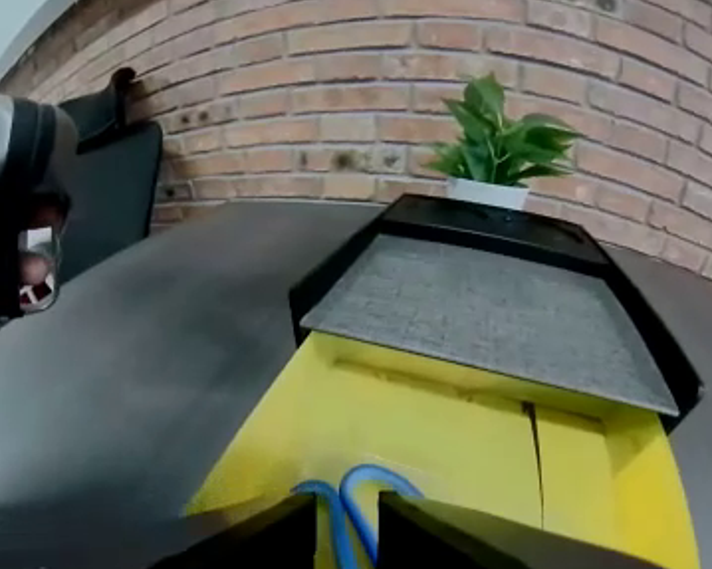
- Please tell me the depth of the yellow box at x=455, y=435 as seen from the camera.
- 0.145 m, roughly.
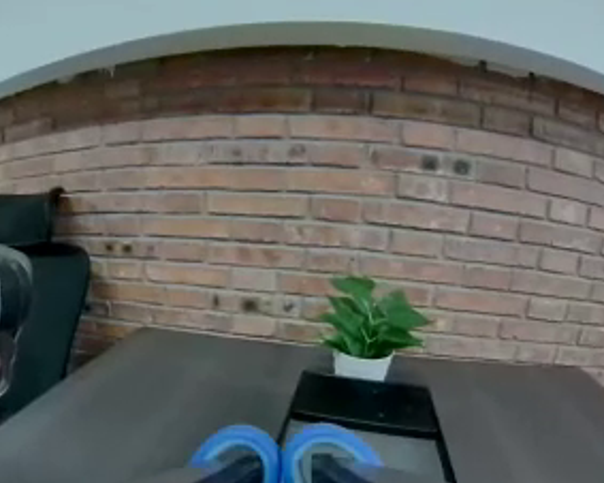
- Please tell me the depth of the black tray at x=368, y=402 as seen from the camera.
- 0.405 m, roughly.
